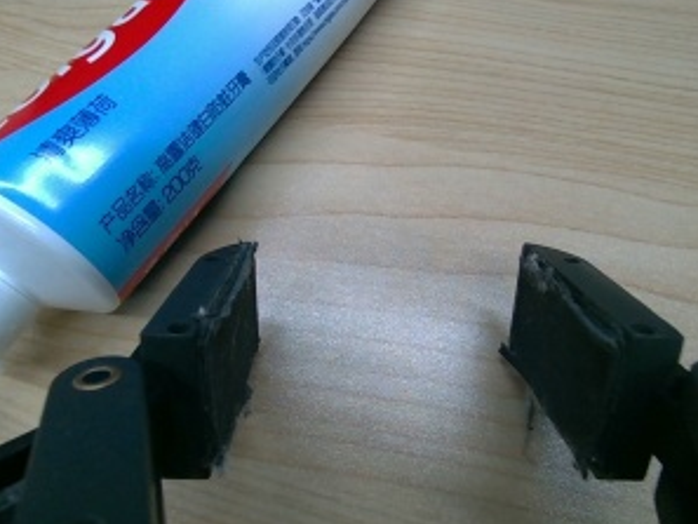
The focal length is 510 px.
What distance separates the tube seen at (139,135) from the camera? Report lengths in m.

approximately 0.096m

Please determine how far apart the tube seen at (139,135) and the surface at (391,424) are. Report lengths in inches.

approximately 2.9in

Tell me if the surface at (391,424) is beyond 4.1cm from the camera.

yes

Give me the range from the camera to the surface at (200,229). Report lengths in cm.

approximately 12.3cm

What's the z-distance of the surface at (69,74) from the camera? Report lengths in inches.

approximately 3.9in

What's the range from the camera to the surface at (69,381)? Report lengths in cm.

approximately 6.1cm

